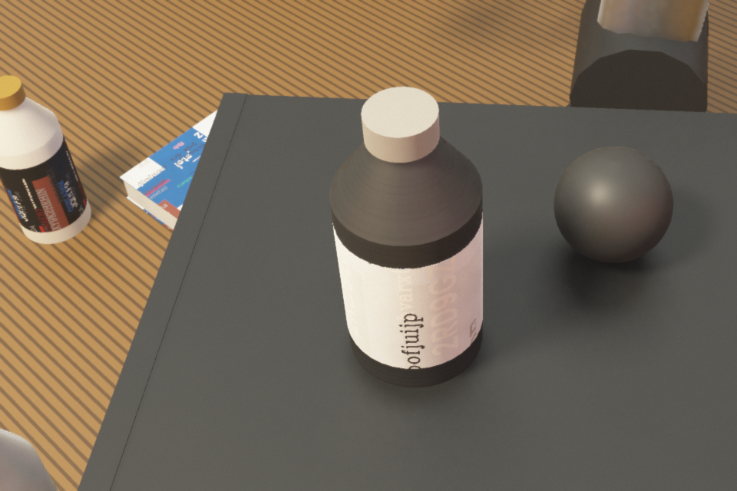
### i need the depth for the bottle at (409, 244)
436 millimeters

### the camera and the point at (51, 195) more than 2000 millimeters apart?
no

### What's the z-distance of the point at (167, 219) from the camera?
999 millimeters

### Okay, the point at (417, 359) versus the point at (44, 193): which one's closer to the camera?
the point at (417, 359)

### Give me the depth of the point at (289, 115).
644 millimeters

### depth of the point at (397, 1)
1219 millimeters

